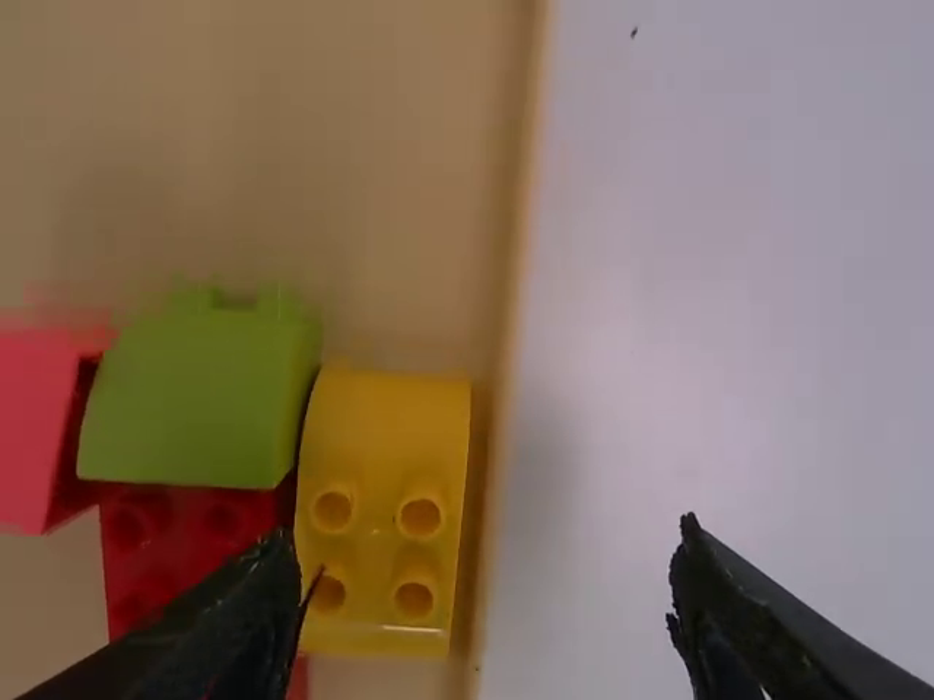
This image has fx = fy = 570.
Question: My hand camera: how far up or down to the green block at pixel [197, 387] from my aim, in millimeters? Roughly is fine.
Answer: 25 mm up

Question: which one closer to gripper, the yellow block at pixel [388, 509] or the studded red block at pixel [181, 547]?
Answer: The yellow block

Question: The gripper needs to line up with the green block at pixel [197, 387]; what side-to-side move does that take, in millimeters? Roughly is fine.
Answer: 49 mm to the left

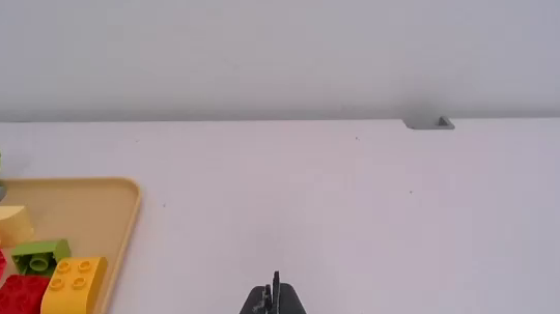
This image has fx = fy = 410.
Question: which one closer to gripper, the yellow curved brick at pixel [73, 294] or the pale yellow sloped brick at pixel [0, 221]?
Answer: The yellow curved brick

